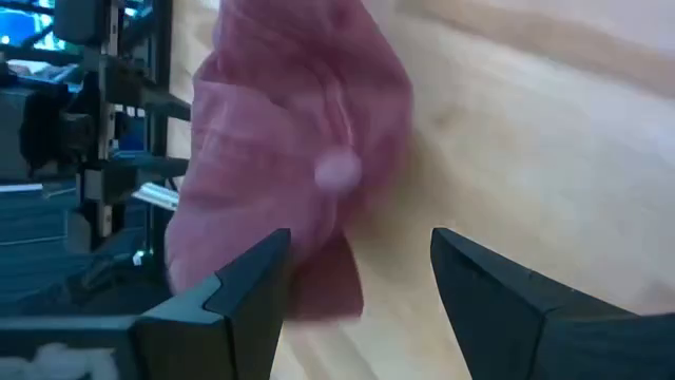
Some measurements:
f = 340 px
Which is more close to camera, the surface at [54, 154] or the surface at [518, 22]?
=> The surface at [518, 22]
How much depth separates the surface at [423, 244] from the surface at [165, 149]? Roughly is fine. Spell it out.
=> Forty centimetres
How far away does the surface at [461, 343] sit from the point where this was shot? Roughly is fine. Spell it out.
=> Nine centimetres
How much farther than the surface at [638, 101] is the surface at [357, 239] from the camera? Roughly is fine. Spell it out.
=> Eleven centimetres
